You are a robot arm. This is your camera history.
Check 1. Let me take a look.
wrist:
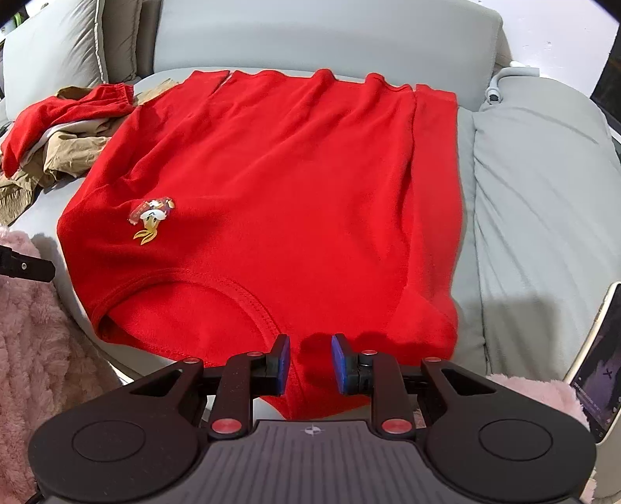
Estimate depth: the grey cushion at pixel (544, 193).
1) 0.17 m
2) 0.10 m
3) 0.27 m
3) 0.27 m
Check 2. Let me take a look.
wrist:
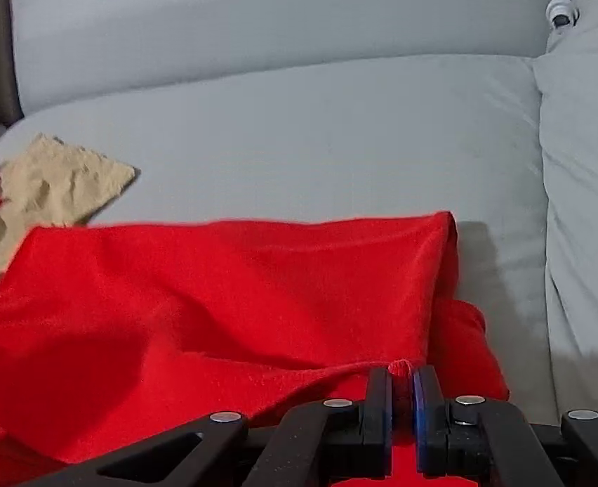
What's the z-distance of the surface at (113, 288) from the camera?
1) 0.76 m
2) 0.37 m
2) 0.37 m
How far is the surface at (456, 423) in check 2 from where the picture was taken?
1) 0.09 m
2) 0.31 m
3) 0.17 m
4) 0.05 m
1) 0.09 m
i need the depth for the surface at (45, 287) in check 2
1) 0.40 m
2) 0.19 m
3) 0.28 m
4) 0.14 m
1) 0.40 m
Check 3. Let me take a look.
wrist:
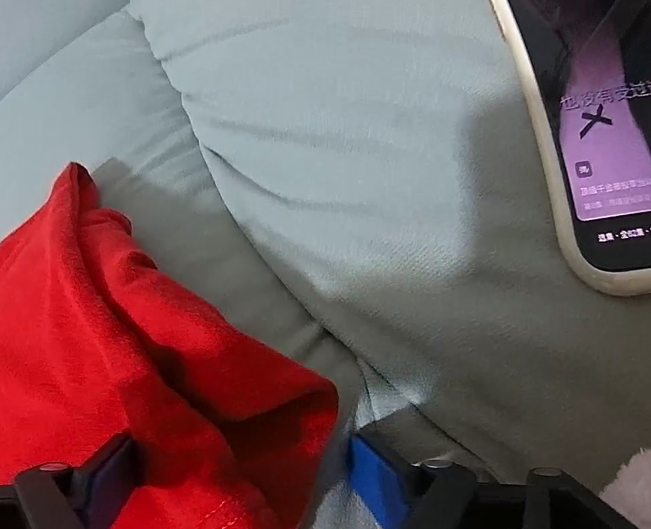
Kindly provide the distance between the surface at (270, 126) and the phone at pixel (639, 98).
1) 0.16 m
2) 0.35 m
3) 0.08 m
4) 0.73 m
1) 0.16 m
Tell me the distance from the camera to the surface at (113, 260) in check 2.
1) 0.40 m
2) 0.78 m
1) 0.40 m
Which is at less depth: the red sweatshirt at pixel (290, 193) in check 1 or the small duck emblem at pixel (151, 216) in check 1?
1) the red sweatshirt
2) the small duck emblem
2) the small duck emblem
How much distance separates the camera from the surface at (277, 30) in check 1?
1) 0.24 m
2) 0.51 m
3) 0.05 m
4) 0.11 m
2) 0.51 m
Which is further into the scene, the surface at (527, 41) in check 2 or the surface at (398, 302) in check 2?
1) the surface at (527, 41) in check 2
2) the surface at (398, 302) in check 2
1) the surface at (527, 41) in check 2
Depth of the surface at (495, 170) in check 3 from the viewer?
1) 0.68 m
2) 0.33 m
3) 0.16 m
3) 0.16 m
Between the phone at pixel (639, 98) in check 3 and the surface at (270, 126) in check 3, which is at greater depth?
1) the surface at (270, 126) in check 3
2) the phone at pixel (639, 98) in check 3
1) the surface at (270, 126) in check 3
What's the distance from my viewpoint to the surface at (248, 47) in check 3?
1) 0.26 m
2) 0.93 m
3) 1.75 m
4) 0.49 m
1) 0.26 m
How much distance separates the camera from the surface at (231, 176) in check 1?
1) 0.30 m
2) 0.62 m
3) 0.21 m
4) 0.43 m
1) 0.30 m
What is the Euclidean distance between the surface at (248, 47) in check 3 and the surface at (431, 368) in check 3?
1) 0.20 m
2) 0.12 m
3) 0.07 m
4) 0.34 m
1) 0.20 m
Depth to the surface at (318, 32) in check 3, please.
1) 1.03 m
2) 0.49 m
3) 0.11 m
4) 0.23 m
4) 0.23 m
